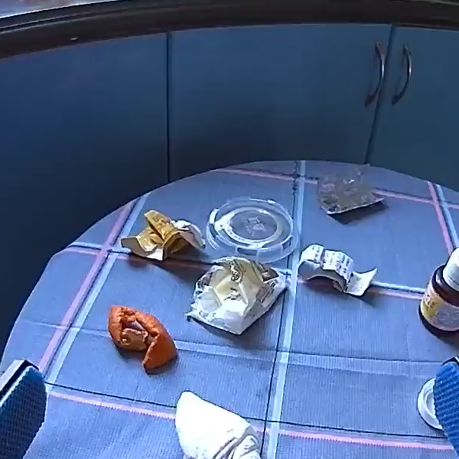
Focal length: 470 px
(1) From the camera, how far is the gold wrapper at (164, 236)? Measure in centimetres.
Solution: 40.4
(2) From the camera, how far is the orange peel at (141, 336)? Measure in centimetres.
Solution: 33.2
(3) From the camera, how far is the crushed pale wrapper at (237, 294)? Measure in centimetres.
Solution: 36.5
(4) From the camera, how far is the crumpled white tissue at (229, 450)? Measure in centimetres.
Solution: 25.4
(5) From the camera, how far is the curled printed strip at (336, 270)? Measure in centimetres.
Solution: 39.5
(6) Does the crushed pale wrapper at (237, 294) surpass 8 cm in width? (Y/N)
Solution: N.
(7) Report the point-to-point distance between the orange peel at (141, 336) and the crumpled white tissue at (229, 450). Measure in centimetres.
Solution: 11.4
